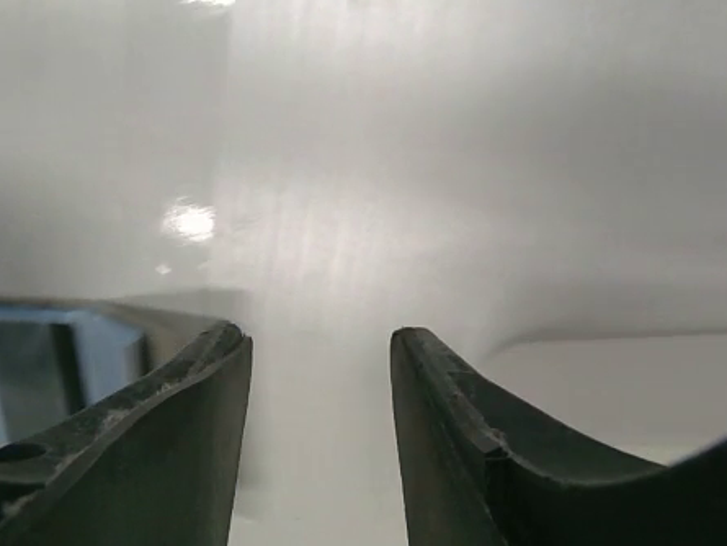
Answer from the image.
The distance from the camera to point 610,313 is 255mm.
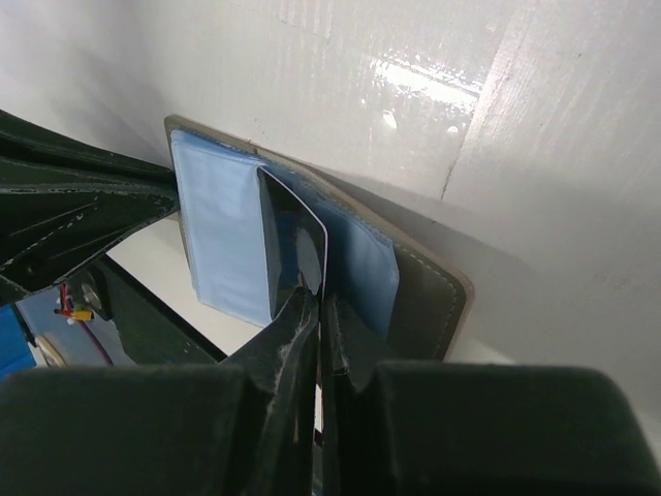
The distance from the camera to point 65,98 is 238mm.
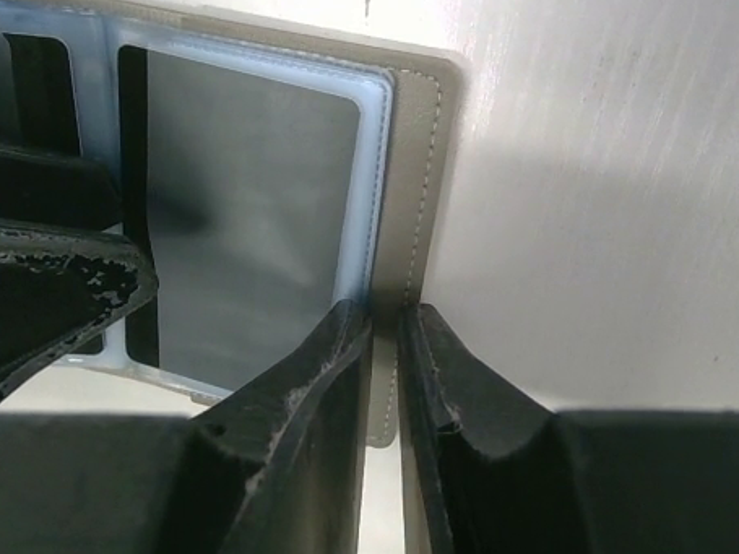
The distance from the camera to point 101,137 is 143mm.
